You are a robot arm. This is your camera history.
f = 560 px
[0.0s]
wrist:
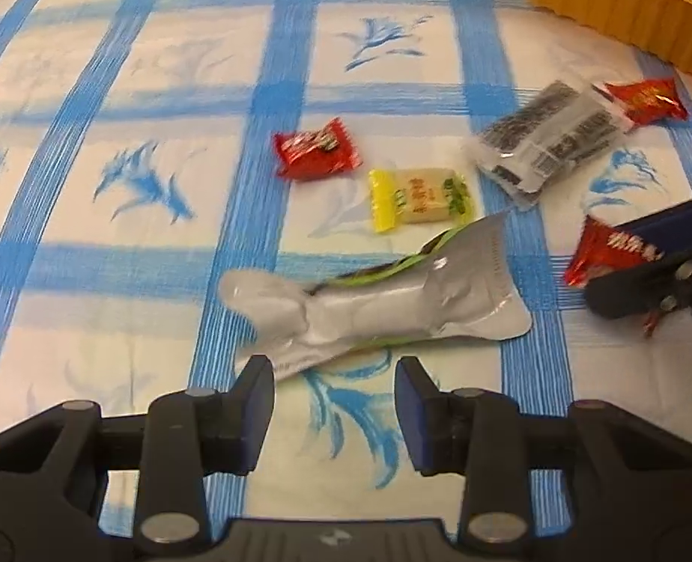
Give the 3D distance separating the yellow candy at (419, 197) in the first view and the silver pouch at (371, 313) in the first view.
62mm
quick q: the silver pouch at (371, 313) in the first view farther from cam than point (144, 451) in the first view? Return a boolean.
True
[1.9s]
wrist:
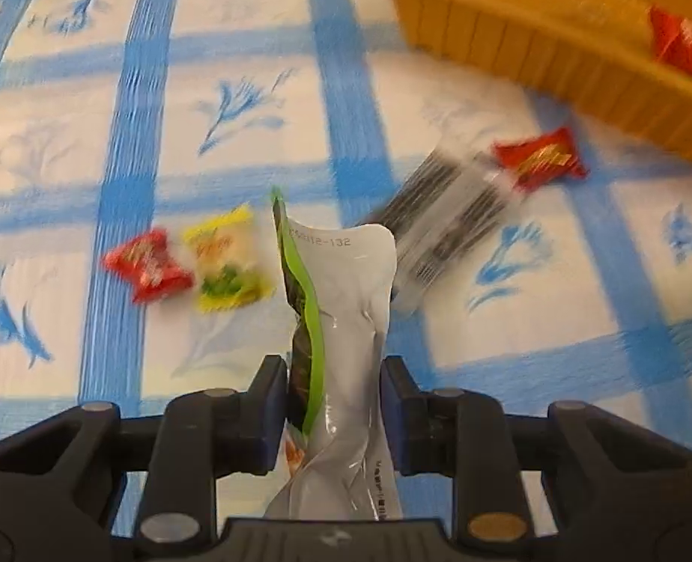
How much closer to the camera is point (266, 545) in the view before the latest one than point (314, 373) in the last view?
86mm
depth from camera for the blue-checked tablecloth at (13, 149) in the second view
265mm
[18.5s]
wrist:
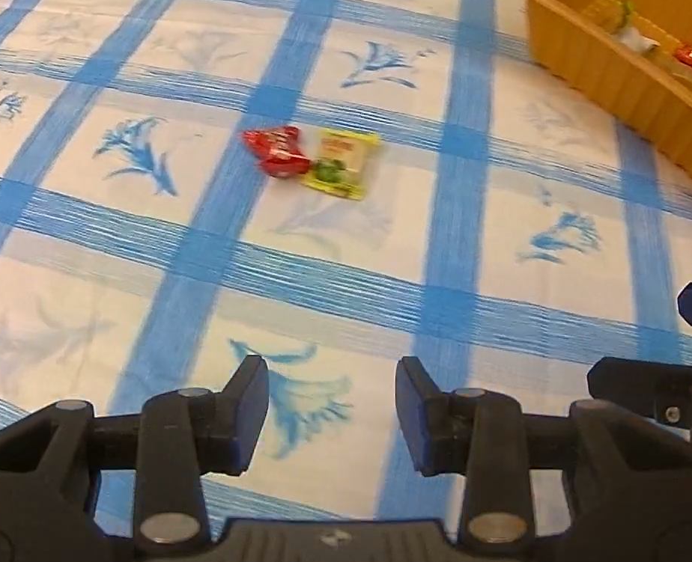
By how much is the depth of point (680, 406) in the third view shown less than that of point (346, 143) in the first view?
109mm
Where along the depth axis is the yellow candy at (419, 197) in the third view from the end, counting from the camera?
234mm
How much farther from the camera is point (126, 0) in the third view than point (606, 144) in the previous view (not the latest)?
74mm
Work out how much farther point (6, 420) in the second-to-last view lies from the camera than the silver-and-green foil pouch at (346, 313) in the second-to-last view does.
38mm
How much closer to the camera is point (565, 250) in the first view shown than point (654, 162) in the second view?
51mm
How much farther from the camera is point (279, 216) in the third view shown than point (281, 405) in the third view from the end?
75mm
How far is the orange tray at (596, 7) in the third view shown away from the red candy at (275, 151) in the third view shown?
328mm
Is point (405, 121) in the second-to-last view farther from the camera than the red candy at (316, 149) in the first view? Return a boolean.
True
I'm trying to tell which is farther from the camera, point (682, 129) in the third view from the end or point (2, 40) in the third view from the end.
Point (2, 40) in the third view from the end
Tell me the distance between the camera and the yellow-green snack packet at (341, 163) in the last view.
283mm
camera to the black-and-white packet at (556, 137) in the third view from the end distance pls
236mm
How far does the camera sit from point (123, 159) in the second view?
266mm
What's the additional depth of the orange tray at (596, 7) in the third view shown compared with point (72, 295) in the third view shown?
163mm
